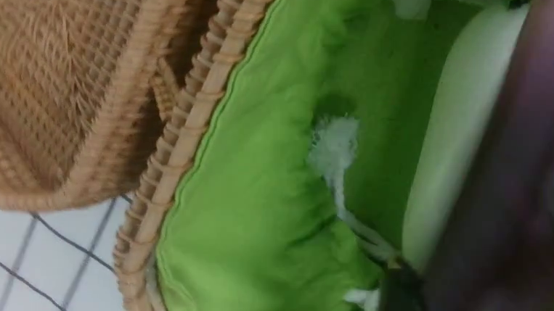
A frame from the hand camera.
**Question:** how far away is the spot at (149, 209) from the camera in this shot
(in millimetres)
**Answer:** That's 225 millimetres.

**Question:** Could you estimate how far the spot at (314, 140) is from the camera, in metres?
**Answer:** Estimated at 0.286 metres.

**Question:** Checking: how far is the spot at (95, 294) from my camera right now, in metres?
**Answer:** I'd say 0.425 metres.

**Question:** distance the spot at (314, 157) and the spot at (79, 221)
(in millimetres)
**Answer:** My estimate is 189 millimetres.

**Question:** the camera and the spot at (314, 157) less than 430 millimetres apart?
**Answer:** yes

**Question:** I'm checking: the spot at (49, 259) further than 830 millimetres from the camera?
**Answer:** no

